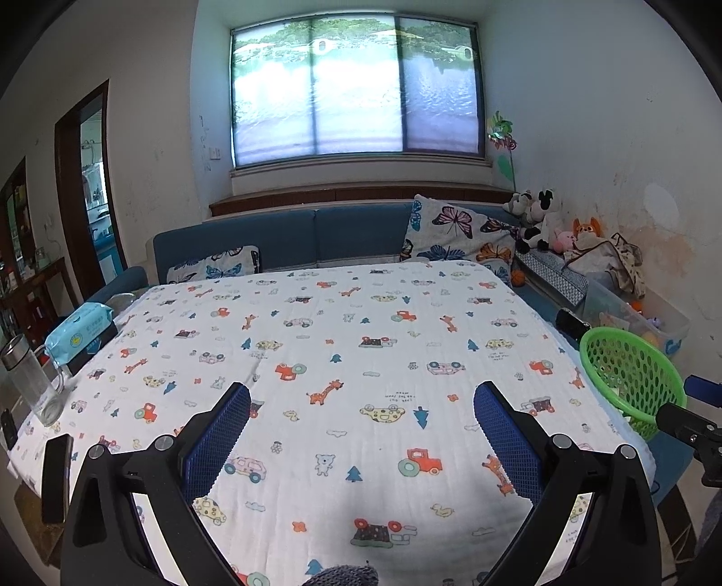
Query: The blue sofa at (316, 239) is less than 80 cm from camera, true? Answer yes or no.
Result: No
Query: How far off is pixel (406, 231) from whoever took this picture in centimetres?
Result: Roughly 136 cm
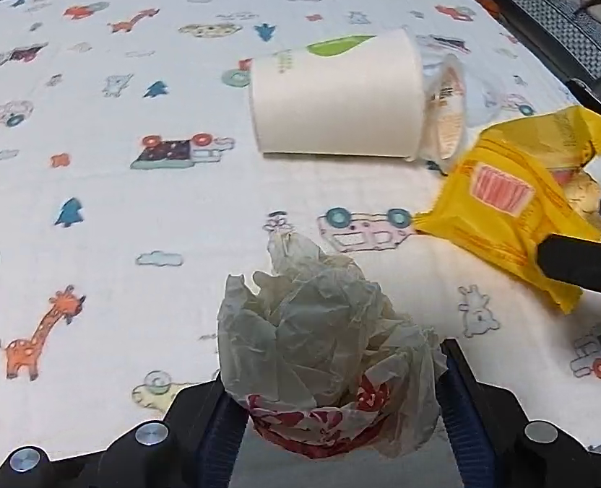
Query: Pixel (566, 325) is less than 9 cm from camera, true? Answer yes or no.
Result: No
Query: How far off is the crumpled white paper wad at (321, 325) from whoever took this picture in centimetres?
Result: Roughly 9 cm
